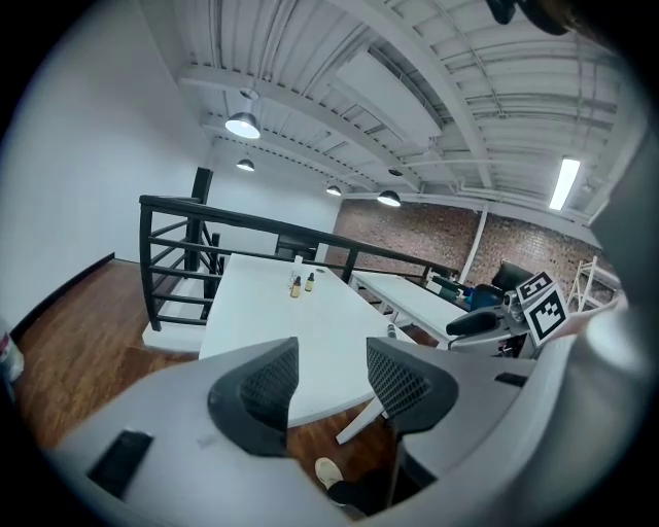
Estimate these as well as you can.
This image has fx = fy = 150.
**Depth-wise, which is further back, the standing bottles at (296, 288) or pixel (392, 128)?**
Pixel (392, 128) is more distant.

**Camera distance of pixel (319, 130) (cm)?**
Around 286 cm.

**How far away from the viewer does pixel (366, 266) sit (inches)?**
The depth is 211 in.

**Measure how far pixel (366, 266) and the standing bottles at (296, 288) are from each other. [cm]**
approx 497 cm

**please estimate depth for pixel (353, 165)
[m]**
The depth is 4.36 m.

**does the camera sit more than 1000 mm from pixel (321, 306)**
no

